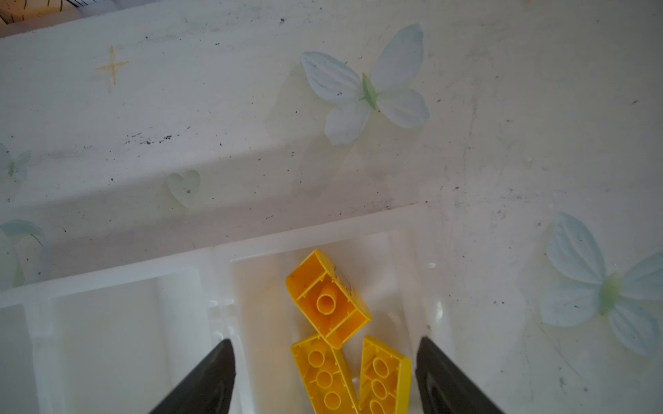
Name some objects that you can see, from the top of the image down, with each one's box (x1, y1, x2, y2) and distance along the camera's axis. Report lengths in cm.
white plastic tray: [0, 206, 454, 414]; 17.4 cm
yellow toy brick: [286, 249, 372, 349]; 16.3 cm
yellow toy brick: [291, 334, 358, 414]; 17.7 cm
yellow toy brick: [359, 336, 412, 414]; 16.6 cm

